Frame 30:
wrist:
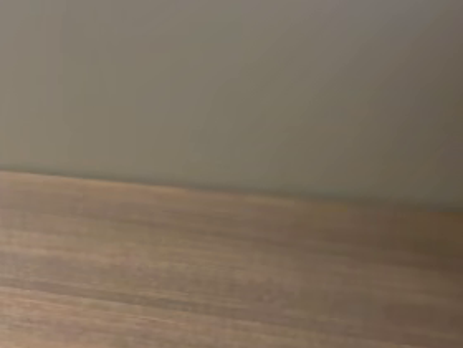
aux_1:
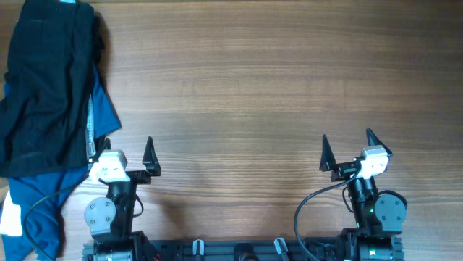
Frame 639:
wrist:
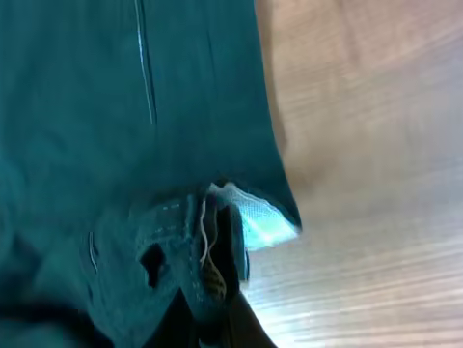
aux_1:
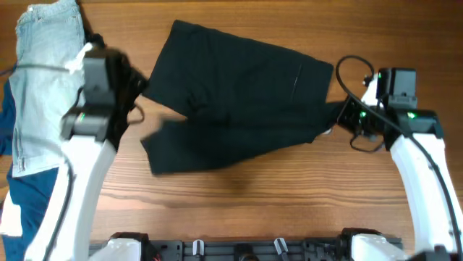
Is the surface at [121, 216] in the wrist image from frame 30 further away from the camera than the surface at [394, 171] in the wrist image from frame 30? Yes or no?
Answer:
no
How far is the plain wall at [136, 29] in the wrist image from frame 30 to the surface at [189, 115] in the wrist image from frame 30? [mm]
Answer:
109
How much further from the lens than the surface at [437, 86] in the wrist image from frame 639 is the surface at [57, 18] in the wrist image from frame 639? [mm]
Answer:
85
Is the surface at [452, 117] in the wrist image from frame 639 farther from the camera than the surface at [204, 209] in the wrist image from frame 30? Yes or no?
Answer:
no
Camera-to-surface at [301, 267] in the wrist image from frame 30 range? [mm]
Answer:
501
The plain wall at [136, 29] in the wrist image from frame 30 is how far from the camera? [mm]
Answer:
551
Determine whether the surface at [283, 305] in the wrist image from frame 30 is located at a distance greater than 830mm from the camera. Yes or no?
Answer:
no
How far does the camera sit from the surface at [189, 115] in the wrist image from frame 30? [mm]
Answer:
597
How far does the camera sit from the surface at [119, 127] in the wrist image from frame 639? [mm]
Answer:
273
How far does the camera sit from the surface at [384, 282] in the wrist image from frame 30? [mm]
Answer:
497
